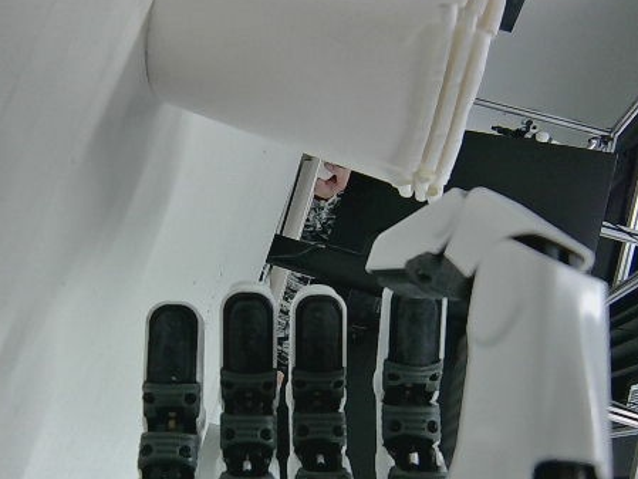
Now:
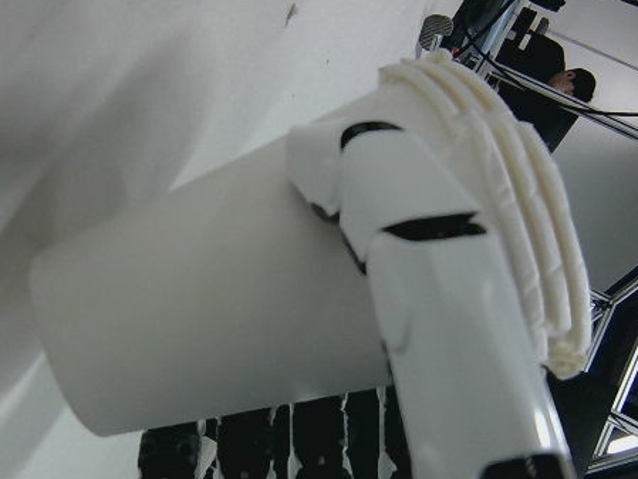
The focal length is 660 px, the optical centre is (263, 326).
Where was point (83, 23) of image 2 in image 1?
out of view
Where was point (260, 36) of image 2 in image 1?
out of view
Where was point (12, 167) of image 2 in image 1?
out of view
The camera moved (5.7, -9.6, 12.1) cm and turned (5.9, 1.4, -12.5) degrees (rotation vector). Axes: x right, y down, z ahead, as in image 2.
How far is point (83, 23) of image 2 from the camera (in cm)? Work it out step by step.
In image 1: out of view, so can't triangulate
Depth by eye ≈ 14.3 cm
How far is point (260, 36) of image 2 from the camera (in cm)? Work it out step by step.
In image 1: out of view, so can't triangulate
Depth by eye ≈ 23.4 cm
